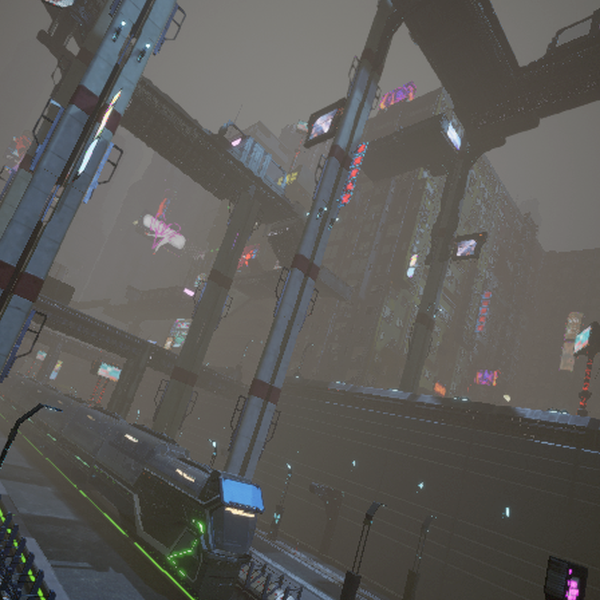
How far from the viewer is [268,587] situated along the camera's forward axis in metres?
18.2

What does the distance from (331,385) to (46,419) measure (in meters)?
27.0

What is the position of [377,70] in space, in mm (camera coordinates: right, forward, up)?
(5785, 36206, 17695)

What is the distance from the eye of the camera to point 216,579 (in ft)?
55.6

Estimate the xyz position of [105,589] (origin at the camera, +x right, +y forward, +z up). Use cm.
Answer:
(-804, 1592, -1197)

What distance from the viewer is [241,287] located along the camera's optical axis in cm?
6101

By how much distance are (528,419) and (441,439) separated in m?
5.66

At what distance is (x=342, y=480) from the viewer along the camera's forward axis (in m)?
34.3

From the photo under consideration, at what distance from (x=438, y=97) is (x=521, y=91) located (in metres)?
28.5

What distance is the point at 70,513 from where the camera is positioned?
23871 mm

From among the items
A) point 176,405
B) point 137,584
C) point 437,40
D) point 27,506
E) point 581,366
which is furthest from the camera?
point 581,366

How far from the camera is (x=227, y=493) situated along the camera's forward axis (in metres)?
17.8

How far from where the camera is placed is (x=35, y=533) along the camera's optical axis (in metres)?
19.1

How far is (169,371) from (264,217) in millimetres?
19295

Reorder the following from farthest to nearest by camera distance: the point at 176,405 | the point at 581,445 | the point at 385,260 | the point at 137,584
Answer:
the point at 385,260
the point at 176,405
the point at 581,445
the point at 137,584

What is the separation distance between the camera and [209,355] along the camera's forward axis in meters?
75.9

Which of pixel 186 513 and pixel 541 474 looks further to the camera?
pixel 541 474

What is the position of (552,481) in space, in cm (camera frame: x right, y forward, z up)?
(1464, 2545, -1073)

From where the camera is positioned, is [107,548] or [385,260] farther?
[385,260]

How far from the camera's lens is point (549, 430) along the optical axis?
2750 cm

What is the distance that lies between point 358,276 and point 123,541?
4353 cm

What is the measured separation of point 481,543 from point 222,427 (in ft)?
96.5

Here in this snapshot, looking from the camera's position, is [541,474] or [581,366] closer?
[541,474]
